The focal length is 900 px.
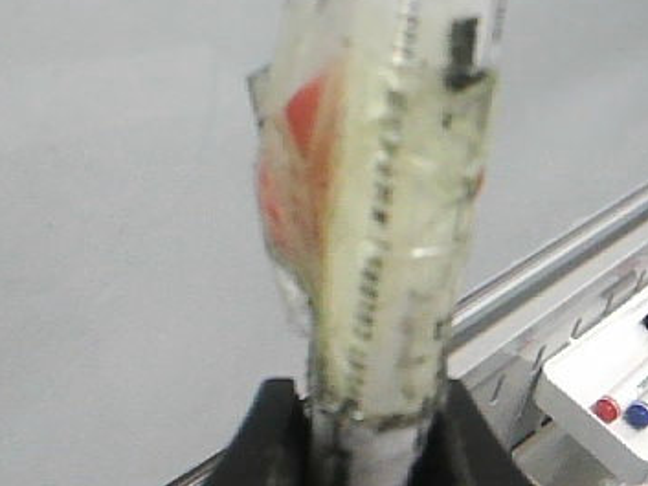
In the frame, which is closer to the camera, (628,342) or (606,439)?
(606,439)

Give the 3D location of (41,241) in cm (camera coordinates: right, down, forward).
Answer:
(-6.7, -0.1, 22.1)

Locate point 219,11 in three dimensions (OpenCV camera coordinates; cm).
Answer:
(-2.6, -5.7, 22.1)

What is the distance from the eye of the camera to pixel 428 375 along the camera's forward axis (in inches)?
4.02

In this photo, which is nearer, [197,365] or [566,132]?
[197,365]

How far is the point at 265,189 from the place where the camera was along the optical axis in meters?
0.107

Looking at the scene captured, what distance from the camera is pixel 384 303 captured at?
3.77 inches

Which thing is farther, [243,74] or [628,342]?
[628,342]

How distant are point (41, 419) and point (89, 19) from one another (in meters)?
0.116

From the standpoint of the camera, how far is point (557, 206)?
1.427ft

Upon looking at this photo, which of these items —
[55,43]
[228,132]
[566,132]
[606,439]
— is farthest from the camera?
[606,439]

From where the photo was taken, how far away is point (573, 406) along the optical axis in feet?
1.826

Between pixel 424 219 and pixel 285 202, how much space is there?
20 millimetres

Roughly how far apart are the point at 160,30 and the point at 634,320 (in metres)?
0.502

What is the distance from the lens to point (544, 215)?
42.9 centimetres

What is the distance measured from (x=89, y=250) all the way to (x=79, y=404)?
5.4 centimetres

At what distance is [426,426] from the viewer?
9.7cm

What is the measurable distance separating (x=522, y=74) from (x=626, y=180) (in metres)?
0.169

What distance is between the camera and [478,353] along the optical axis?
46.4cm

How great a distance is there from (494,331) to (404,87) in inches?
15.86

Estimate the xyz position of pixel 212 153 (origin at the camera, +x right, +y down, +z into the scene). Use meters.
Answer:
(-0.030, -0.024, 0.245)

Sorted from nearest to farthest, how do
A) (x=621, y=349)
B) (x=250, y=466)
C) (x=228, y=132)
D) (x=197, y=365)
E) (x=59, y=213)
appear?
1. (x=250, y=466)
2. (x=59, y=213)
3. (x=228, y=132)
4. (x=197, y=365)
5. (x=621, y=349)

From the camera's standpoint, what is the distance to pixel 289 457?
0.093m
